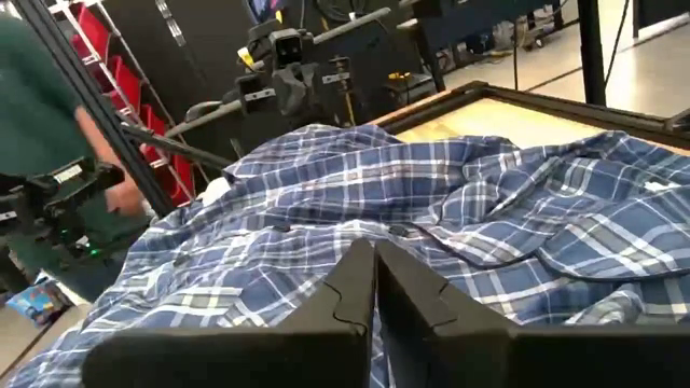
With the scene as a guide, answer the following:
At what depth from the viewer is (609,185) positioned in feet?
1.06

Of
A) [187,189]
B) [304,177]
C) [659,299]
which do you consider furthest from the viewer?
[187,189]

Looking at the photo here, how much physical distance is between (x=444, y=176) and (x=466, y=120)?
0.28m

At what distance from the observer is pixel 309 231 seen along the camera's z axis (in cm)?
37.1

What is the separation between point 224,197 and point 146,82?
2.37m

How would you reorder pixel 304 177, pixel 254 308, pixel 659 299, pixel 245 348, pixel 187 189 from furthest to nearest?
pixel 187 189 → pixel 304 177 → pixel 254 308 → pixel 659 299 → pixel 245 348

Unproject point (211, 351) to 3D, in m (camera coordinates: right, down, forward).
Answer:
(-0.013, 0.016, 0.034)

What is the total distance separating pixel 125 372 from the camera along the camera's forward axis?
0.04 meters

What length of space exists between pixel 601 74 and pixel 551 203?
113.7 centimetres

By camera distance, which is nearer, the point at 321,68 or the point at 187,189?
the point at 321,68

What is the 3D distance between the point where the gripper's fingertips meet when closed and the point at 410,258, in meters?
0.02

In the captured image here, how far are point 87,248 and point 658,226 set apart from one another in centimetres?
98.3

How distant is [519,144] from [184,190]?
7.918 ft

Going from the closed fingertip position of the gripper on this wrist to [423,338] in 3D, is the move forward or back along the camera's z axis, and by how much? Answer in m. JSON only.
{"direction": "back", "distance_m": 0.047}

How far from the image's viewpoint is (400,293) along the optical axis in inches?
2.95

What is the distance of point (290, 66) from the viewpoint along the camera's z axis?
0.56m

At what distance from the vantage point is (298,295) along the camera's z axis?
300 millimetres

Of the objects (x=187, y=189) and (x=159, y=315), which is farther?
(x=187, y=189)

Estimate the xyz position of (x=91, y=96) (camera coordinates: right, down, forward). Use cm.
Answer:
(-46.4, -18.2, 63.8)

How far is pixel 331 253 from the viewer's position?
341 millimetres

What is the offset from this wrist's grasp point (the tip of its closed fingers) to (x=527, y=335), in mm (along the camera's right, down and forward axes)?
(8, -4, -74)

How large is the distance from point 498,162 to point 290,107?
312 mm

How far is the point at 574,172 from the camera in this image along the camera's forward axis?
357 millimetres

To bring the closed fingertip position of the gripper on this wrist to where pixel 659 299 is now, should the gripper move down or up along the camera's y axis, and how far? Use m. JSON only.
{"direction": "down", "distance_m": 0.045}

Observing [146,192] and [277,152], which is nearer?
[277,152]

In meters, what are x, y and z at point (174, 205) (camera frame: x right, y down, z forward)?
(-0.371, 0.024, 0.767)

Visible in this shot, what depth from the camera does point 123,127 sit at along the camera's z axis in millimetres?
675
